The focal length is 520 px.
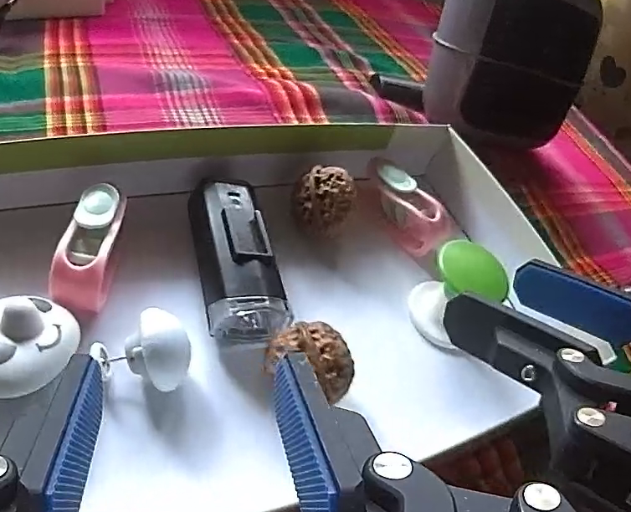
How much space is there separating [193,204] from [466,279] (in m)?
0.11

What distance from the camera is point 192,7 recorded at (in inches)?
14.47

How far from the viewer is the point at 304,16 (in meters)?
0.41

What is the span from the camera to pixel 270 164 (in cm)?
22.7

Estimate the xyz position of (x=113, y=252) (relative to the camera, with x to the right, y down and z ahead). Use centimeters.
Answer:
(-7.1, -0.1, 17.3)

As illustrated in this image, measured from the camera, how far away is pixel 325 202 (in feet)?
0.69

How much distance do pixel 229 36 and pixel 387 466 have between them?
0.34 m

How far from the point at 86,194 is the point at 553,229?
0.870ft

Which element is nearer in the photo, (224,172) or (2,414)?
(2,414)

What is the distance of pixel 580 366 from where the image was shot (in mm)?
122

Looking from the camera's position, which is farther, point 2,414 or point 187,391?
point 187,391

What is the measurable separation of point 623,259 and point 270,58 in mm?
281

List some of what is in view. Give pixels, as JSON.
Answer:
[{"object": "walnut", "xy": [312, 346]}]

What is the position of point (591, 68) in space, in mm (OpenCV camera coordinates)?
(453, -279, 696)

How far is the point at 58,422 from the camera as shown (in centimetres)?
8.4

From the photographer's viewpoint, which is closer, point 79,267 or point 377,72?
point 79,267

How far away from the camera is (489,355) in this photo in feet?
0.50

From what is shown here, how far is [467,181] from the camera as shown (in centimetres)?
25.6
